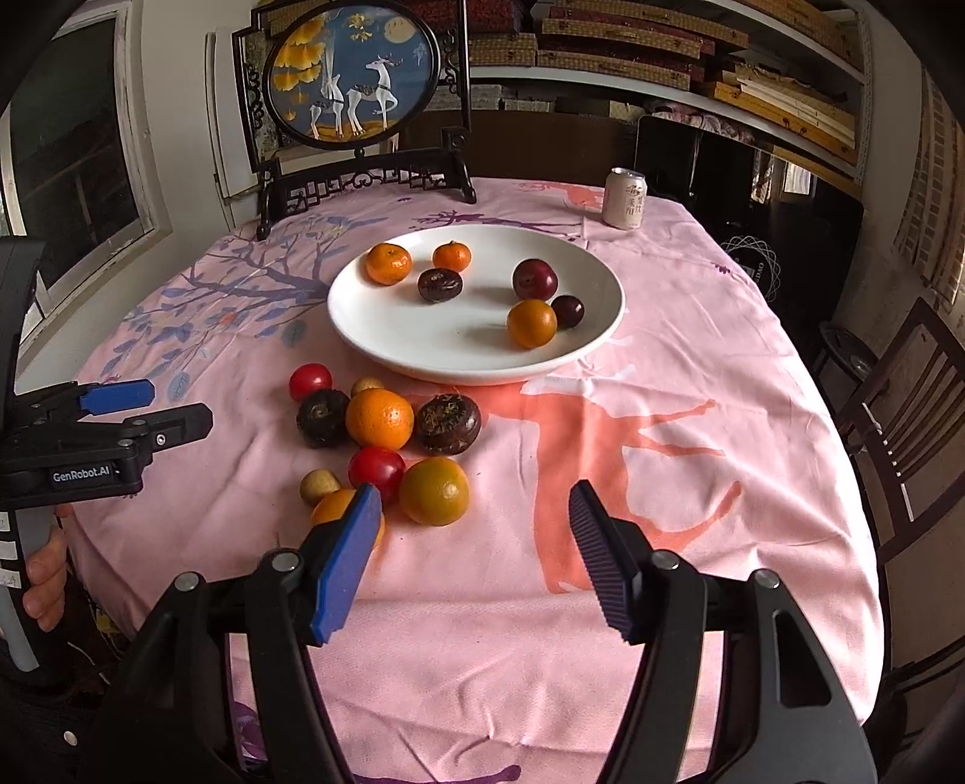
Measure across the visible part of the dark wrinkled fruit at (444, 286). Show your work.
Real span ≈ 4.1 cm
Edges: (417, 286), (462, 286)
Span in the image = 462 − 417 = 45 px
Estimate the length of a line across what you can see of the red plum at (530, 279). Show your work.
Real span ≈ 4.0 cm
Edges: (511, 279), (558, 279)
Span in the image = 558 − 511 = 47 px
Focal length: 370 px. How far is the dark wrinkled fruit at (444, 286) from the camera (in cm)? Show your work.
Distance = focal length × real span / span in the image = 370 × 4.1 / 45 = 33.7 cm
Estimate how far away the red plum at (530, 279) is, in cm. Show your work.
Distance = focal length × real span / span in the image = 370 × 4.0 / 47 = 31.5 cm
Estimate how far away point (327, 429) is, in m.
0.214
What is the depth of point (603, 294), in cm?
30.7
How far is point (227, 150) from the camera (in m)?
1.008
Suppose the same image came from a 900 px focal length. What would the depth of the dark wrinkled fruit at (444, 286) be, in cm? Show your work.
Distance = focal length × real span / span in the image = 900 × 4.1 / 45 = 82.0 cm
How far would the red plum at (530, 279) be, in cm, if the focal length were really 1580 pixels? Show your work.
Distance = focal length × real span / span in the image = 1580 × 4.0 / 47 = 134.5 cm
